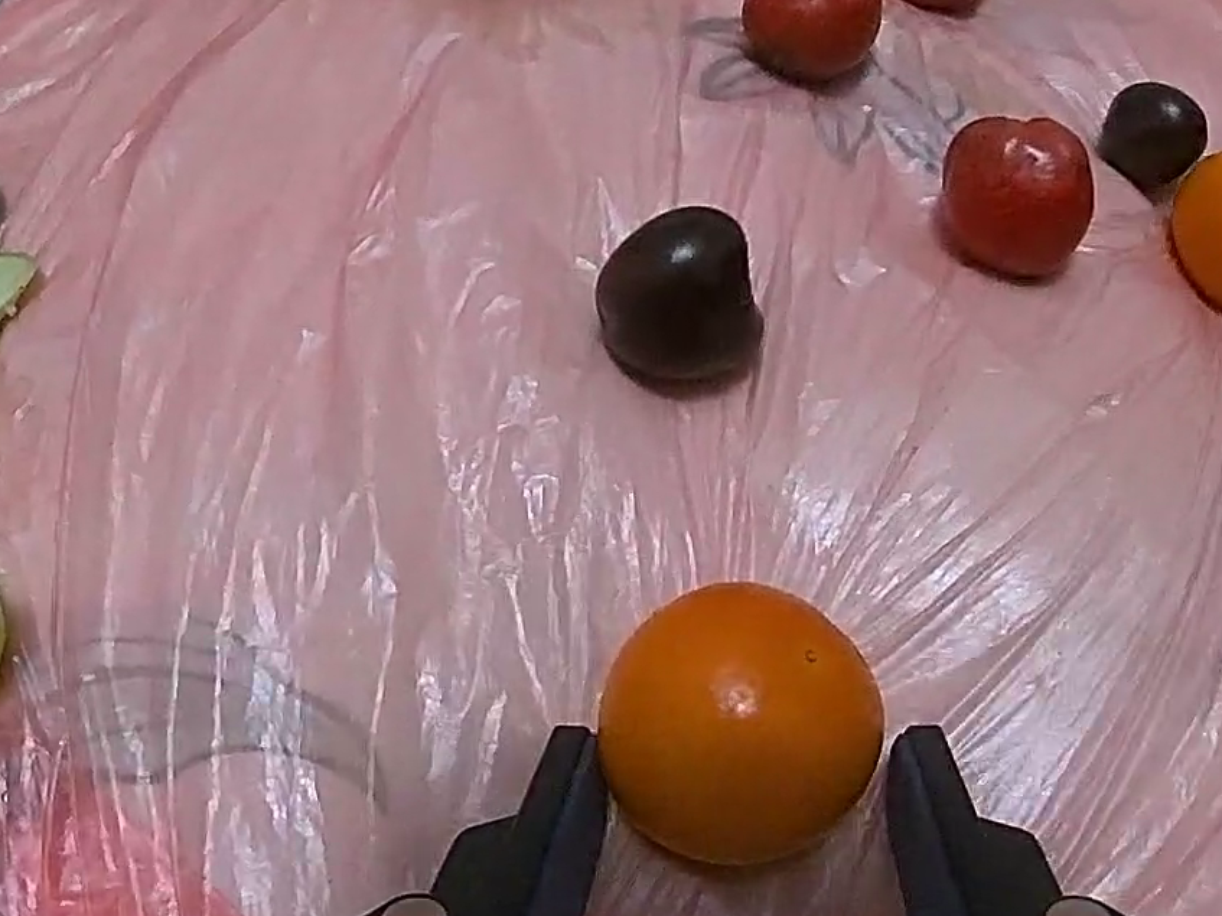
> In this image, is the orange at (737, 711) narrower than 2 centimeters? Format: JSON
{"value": false}
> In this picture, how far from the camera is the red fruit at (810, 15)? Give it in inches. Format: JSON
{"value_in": 7.0}
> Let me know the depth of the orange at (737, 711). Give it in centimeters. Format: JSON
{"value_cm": 10.3}
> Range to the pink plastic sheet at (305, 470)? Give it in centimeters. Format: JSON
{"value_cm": 12.9}
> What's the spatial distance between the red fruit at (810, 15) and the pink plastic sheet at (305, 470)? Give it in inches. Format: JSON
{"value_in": 5.7}
